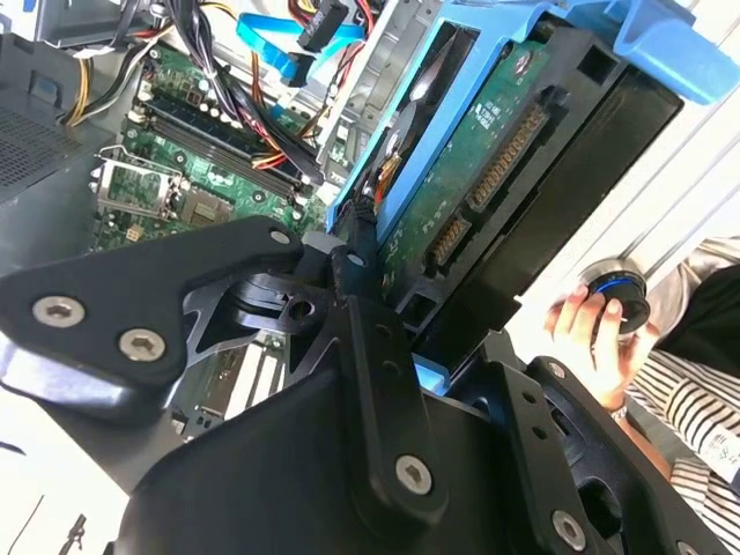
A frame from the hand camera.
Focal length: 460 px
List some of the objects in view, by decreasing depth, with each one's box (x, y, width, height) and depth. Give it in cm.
- green motherboard: [95, 47, 232, 203], 41.8 cm
- green motherboard: [380, 42, 168, 251], 11.6 cm

